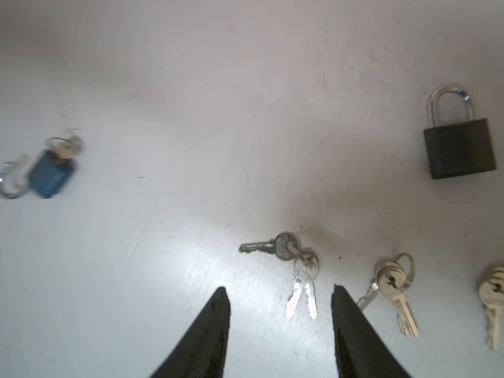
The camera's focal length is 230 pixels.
In a NumPy image array indexed as img[row, col] with row 0 at the top, is the row index of the blue padlock near column 53, row 169 larger than that of the key near column 276, row 246?
no
Once the picture is rotated 180 degrees, which would have the larger top-origin y pixel value, the key near column 276, row 246 or the black padlock near column 458, row 143?
the black padlock
Suppose a robot drags the blue padlock near column 53, row 169 a little to the left. Relative to the image, is that away from the centre or toward the centre?
away from the centre
If you traced a finger across the picture starting from its right side, would it hit the black padlock near column 458, row 143 after the key near column 276, row 246?
no
If x were measured leftward from the right edge, which of the black padlock near column 458, row 143 and the image centre would have the higher x, the centre or the object?
the centre
Using pixel coordinates with the origin at the top-left corner, does the blue padlock near column 53, row 169 have a smaller x value than the key near column 276, row 246?
yes
